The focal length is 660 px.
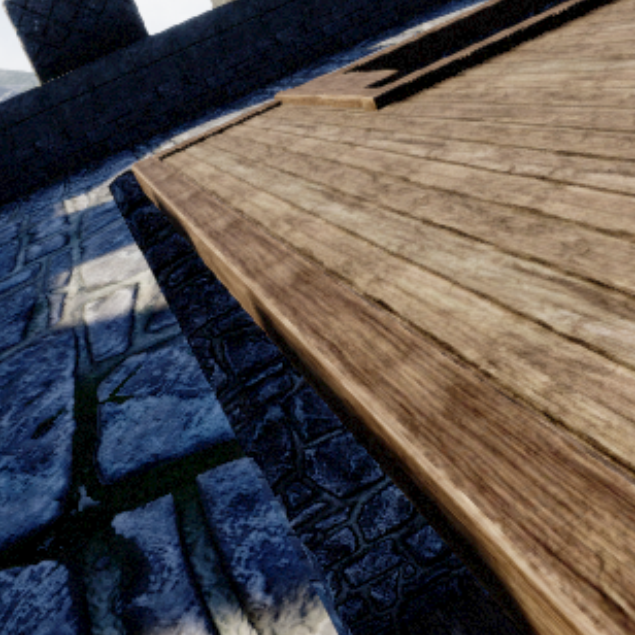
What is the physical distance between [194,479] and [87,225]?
312cm

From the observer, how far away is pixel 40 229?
184 inches

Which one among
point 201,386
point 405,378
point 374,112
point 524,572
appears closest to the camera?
point 524,572

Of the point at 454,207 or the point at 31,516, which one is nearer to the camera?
the point at 31,516

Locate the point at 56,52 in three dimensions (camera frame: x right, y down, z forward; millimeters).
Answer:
(-2874, -2937, 6614)

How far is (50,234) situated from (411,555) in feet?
19.1

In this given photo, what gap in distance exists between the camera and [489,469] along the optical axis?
4.04 ft

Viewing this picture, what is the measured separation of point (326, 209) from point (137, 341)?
1013 mm

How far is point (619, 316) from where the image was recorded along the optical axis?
1553mm

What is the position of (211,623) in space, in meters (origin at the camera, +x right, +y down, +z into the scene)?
(-0.19, 0.50, 1.16)

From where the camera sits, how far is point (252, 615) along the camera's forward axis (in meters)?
1.15

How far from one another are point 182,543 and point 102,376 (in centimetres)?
91

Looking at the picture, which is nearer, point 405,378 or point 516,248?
point 405,378

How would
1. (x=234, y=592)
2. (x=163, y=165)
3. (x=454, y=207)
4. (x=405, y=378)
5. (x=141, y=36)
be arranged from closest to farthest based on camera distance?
(x=234, y=592), (x=405, y=378), (x=454, y=207), (x=163, y=165), (x=141, y=36)

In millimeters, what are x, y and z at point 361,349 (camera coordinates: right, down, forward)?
(94, 67, 1681)

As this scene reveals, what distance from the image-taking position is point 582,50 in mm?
3613

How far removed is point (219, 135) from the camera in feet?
18.1

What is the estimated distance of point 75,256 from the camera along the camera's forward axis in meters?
3.58

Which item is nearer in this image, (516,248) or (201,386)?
(201,386)

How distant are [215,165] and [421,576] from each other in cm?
592

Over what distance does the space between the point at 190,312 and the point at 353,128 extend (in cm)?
298

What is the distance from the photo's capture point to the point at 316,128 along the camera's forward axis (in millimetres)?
4284

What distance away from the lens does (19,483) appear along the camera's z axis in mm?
1707
